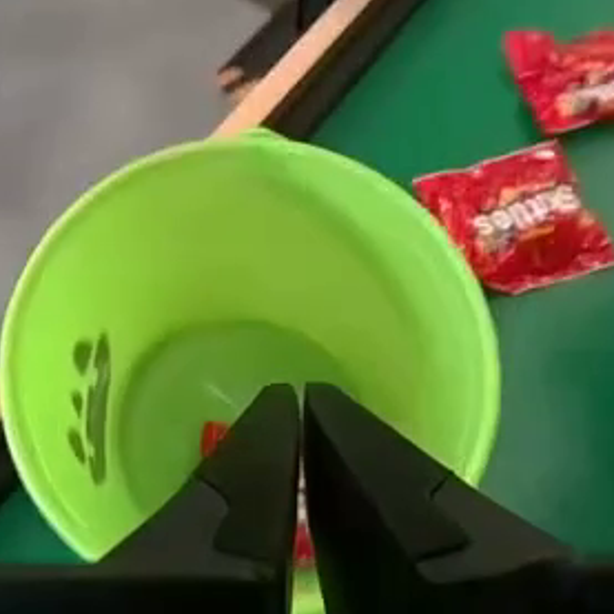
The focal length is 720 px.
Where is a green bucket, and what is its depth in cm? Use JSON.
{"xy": [247, 267], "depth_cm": 29.5}
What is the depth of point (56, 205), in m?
1.365
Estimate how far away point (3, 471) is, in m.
0.299
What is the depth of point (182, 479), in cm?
30.5
